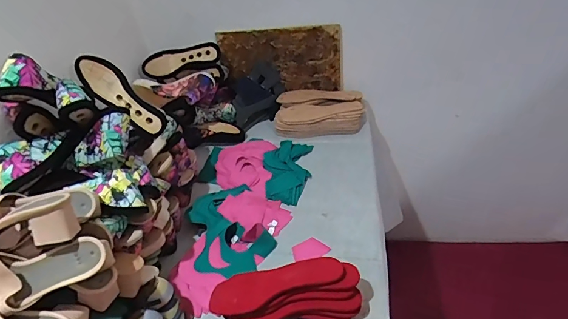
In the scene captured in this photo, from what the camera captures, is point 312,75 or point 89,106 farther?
point 312,75

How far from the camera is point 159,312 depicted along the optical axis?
2.180 feet

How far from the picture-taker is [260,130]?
1172 mm

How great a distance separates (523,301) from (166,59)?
1430 mm

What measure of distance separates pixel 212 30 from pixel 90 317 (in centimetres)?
81.3

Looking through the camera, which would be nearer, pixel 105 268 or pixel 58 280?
pixel 58 280

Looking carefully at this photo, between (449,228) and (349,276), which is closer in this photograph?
(349,276)

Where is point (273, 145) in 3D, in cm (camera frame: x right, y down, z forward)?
(-3.1, -4.1, 109.7)

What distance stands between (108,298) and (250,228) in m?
0.325

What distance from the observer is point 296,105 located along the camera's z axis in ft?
3.736

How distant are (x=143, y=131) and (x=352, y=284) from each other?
0.525 meters

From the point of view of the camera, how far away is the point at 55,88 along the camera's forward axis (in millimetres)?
670

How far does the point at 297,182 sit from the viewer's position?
37.69 inches

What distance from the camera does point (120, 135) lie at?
0.697m

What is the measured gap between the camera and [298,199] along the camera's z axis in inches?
36.59

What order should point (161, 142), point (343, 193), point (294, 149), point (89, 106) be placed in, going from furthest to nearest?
1. point (294, 149)
2. point (343, 193)
3. point (161, 142)
4. point (89, 106)

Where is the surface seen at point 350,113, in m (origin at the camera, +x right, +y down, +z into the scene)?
(0.189, -0.132, 1.076)

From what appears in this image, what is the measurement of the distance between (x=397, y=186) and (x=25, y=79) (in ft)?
3.749

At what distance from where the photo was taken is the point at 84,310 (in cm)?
58.4

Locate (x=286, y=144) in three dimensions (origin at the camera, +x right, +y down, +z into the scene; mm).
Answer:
(6, -45, 1094)

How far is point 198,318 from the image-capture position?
0.725m

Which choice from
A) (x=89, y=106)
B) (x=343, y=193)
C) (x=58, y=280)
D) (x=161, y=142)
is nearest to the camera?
(x=58, y=280)

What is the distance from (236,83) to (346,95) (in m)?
0.347
